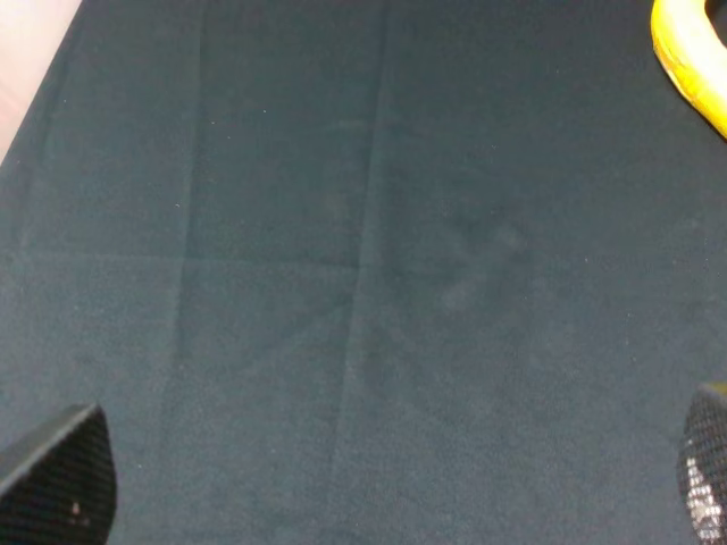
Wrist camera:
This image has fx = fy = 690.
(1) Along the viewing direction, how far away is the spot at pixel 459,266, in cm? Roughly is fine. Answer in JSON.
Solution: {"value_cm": 40}
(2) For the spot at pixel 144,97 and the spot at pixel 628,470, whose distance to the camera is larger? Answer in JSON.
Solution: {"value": "spot at pixel 144,97"}
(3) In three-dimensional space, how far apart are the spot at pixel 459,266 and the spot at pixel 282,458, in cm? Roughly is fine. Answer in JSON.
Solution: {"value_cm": 15}
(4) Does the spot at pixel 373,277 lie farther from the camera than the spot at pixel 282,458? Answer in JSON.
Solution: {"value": true}
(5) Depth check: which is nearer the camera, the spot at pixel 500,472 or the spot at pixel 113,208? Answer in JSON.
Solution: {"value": "spot at pixel 500,472"}
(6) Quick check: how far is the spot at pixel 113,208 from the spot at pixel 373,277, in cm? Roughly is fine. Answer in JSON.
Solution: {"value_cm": 16}
